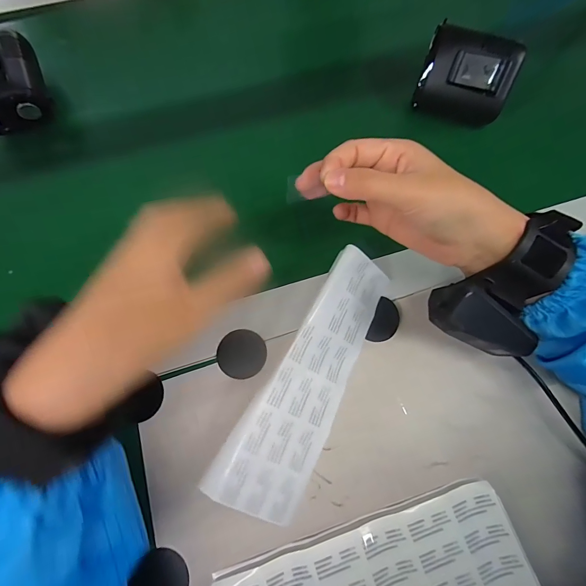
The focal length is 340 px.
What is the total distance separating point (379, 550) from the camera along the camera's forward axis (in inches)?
8.75

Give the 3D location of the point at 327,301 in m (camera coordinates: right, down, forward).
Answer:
(0.025, 0.006, 0.251)

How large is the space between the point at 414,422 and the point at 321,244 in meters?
0.156

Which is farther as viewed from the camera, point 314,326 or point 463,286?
point 314,326

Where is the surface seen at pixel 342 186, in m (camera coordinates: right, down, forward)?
(0.029, -0.062, 0.200)

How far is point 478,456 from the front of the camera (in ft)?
0.812

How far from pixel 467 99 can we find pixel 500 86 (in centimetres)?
2.7

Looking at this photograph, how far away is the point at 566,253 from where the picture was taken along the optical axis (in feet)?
0.659

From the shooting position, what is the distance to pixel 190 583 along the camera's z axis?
0.223m

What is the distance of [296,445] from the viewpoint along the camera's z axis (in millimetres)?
238

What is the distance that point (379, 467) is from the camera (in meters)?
0.247

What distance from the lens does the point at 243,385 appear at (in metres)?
0.262

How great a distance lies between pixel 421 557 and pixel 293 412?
0.396 ft

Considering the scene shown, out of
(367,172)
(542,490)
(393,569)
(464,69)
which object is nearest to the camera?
(367,172)

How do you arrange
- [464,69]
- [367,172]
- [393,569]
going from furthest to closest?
[464,69] → [393,569] → [367,172]

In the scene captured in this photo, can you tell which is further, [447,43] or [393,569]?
[447,43]

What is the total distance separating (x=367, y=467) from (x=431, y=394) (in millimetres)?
71

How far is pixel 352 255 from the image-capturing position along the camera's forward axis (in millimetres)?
257

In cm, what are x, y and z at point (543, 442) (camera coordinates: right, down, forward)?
(18.4, 11.0, 25.2)

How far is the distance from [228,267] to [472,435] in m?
0.214

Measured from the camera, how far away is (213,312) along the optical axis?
0.180 metres

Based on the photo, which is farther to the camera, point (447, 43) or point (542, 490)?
point (447, 43)

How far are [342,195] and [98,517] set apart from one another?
0.206 metres
